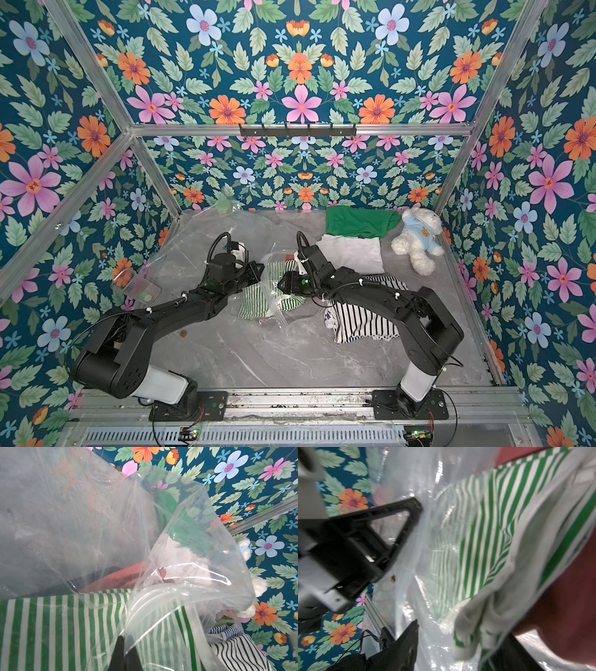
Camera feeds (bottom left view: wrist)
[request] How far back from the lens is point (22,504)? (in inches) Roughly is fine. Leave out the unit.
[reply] 6
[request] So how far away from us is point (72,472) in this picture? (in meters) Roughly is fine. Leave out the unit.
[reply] 0.24
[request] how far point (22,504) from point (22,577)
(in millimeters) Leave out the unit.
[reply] 95
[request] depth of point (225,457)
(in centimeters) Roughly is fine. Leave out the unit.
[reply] 43
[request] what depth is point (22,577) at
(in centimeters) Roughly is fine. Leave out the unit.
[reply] 14
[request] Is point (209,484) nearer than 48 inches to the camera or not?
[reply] yes
